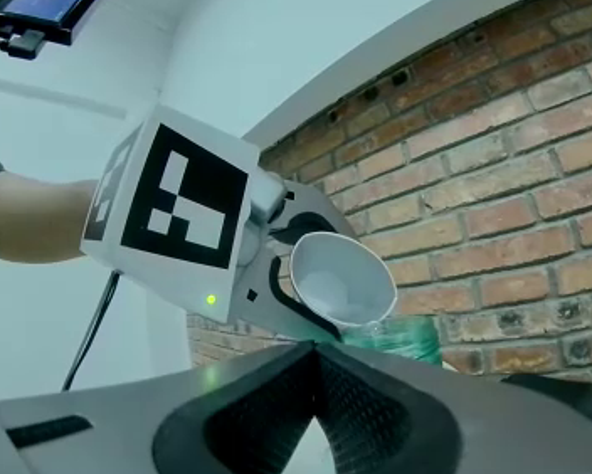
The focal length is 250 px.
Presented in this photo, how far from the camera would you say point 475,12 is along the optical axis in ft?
0.897

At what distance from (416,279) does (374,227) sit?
0.442 feet

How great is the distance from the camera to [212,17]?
93.6cm

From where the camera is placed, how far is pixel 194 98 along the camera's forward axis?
3.044ft

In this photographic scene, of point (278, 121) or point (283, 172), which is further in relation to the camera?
point (283, 172)

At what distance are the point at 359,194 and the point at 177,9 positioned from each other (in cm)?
216.2

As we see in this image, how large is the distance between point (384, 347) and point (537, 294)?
0.343 m

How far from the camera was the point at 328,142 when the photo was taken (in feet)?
1.971

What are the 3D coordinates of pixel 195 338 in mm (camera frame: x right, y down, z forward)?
(-463, 471, 1107)

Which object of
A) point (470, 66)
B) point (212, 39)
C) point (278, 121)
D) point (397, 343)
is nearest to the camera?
point (397, 343)

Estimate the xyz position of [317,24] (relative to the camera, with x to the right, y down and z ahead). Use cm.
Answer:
(3.9, -46.9, 44.8)

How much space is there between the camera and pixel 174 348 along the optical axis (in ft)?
3.779

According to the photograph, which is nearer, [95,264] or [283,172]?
[283,172]

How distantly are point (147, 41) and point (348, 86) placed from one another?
1.835 metres

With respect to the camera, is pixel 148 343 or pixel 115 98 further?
pixel 115 98

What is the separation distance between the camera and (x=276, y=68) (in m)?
0.539

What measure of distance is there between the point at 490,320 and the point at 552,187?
232 mm

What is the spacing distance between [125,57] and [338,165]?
5.721 feet

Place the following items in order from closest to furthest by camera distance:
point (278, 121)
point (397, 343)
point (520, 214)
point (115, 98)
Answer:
point (397, 343) → point (520, 214) → point (278, 121) → point (115, 98)

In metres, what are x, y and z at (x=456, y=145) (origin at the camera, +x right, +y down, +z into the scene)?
(0.286, -0.162, 0.382)

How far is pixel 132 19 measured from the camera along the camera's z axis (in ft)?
4.255

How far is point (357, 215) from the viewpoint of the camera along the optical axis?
20.98 inches

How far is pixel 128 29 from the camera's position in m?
1.285
